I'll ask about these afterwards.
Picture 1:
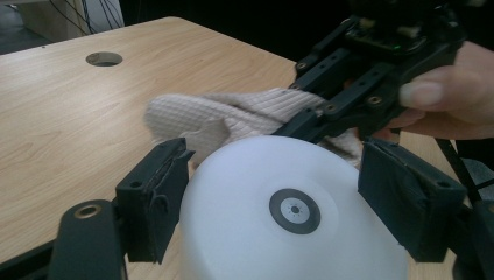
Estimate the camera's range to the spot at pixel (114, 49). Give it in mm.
404
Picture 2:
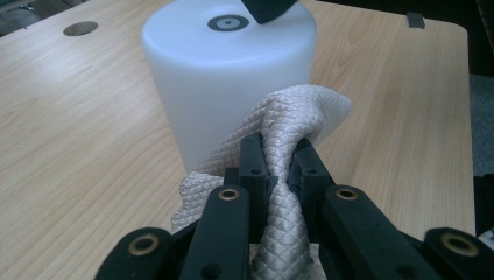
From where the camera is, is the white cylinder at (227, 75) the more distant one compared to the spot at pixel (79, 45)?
no
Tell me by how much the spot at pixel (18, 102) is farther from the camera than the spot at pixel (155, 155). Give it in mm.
53
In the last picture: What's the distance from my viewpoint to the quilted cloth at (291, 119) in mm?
95
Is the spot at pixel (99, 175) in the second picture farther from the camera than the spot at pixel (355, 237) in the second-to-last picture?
yes
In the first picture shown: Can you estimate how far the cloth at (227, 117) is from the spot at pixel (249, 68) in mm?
324
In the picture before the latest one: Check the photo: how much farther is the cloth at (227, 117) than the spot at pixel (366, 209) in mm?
59
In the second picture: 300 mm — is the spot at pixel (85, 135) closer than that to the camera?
yes
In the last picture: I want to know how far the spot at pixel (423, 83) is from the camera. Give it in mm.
276
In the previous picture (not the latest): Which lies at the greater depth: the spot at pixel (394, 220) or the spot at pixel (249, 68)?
spot at pixel (249, 68)
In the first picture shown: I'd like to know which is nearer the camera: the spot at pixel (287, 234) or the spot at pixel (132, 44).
spot at pixel (287, 234)
